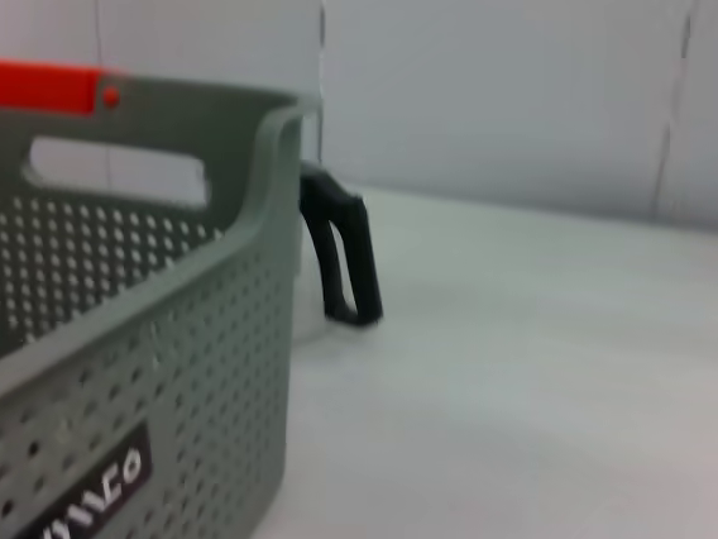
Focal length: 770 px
- Which one is less deep in the scene, point (607,148) or point (425,340)?
[A] point (607,148)
[B] point (425,340)
- B
- Tell me how far into the scene point (335,368) sits, measured from the camera.
[A] 27.1 centimetres
[B] 50.9 centimetres
- B
- From where this photo was taken, how far away is point (264,156)?
[A] 12.5 centimetres
[B] 27.4 centimetres
- B
- How much more distant from the viewpoint is point (60,17) than point (281,497)?
[A] 52.1 centimetres
[B] 23.8 centimetres
[C] 114.1 centimetres
- A
- How far back from the lens is point (66,413)?
[A] 10.4 centimetres
[B] 19.9 centimetres
- B
